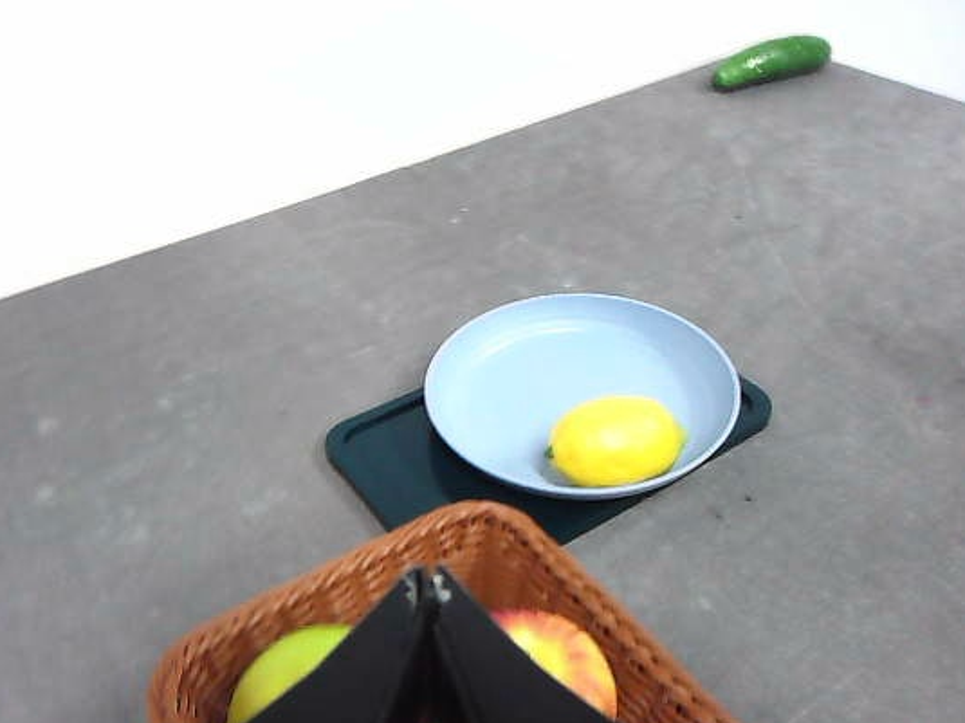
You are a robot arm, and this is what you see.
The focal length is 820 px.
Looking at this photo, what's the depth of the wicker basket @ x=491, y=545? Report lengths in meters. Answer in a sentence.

The depth of the wicker basket @ x=491, y=545 is 0.419 m.

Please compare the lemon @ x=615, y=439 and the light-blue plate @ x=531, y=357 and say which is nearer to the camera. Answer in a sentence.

Between the lemon @ x=615, y=439 and the light-blue plate @ x=531, y=357, the one more in the foreground is the lemon.

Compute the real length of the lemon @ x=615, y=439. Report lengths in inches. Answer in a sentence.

The physical length of the lemon @ x=615, y=439 comes to roughly 3.0 in.

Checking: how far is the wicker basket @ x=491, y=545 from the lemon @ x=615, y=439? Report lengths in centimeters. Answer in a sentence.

A straight line from the wicker basket @ x=491, y=545 to the lemon @ x=615, y=439 would be 10.1 cm long.

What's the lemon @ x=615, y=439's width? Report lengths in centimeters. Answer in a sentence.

Edge to edge, the lemon @ x=615, y=439 spans 5.5 cm.

